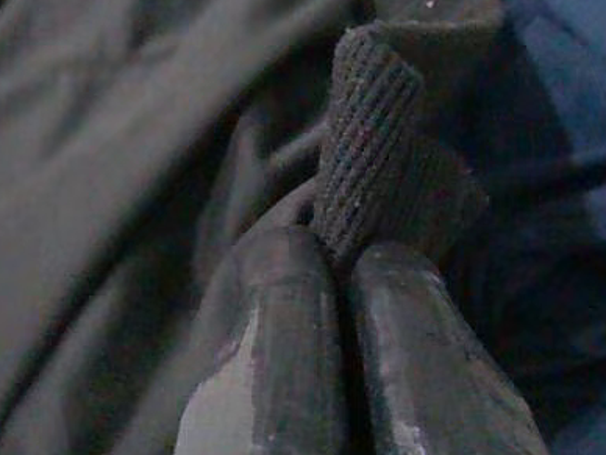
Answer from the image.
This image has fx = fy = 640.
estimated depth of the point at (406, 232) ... 9.4 cm
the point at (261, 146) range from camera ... 16.0 cm
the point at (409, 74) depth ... 8.8 cm
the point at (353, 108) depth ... 8.6 cm
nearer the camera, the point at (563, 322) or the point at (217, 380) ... the point at (217, 380)
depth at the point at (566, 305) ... 16.9 cm
